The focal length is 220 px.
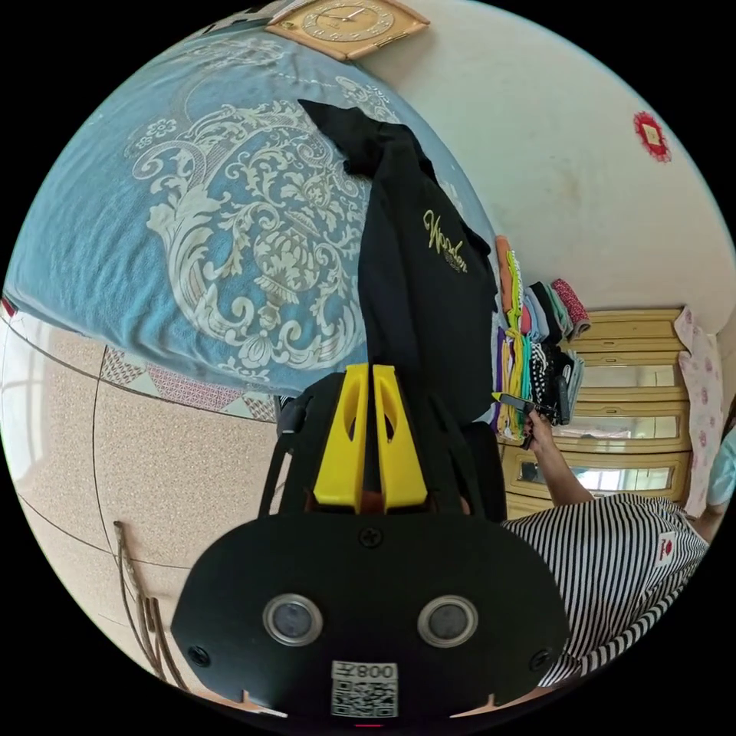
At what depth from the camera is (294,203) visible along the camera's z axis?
20.3 cm

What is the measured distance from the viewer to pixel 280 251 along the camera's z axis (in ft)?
0.646

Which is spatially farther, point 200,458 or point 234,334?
point 200,458

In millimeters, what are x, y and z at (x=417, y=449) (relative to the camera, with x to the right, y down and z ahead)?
(17, 28, 75)

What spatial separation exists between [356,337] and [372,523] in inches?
9.33

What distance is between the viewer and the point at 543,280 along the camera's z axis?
126.5 centimetres

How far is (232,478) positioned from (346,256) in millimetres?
839

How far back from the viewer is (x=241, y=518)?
0.661 m

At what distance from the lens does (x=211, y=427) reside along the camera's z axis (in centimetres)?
61.7

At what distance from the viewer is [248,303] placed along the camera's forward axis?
0.177 metres

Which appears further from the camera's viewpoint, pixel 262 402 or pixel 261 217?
pixel 262 402

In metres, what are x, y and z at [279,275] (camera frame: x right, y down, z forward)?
(-0.096, -0.102, 0.197)

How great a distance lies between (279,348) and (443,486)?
0.197 metres

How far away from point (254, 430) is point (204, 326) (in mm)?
702

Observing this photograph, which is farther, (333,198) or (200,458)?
(200,458)

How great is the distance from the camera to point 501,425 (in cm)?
75.7

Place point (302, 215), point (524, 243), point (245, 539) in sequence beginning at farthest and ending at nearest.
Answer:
1. point (524, 243)
2. point (302, 215)
3. point (245, 539)

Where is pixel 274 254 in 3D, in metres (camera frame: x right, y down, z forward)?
(-0.102, -0.125, 0.192)

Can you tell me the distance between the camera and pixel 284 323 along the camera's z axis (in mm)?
204

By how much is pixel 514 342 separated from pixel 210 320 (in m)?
0.998

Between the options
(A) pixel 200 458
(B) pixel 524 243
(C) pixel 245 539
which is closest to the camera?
(C) pixel 245 539

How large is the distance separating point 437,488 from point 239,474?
0.883 m

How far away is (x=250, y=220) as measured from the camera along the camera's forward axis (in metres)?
0.169
